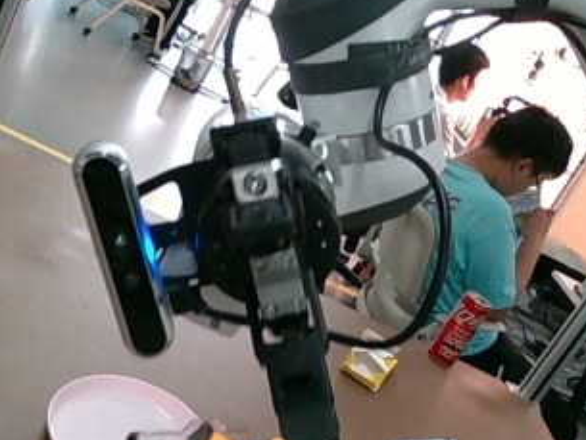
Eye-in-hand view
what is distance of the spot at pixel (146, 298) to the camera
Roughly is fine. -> 39 cm
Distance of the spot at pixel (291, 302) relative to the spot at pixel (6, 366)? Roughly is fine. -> 57 cm
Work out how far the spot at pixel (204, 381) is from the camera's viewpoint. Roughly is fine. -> 100 cm
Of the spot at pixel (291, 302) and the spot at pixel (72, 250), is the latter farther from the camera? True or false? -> True
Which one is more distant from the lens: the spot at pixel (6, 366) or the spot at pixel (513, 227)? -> The spot at pixel (513, 227)
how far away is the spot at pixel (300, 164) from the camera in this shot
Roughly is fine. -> 38 cm
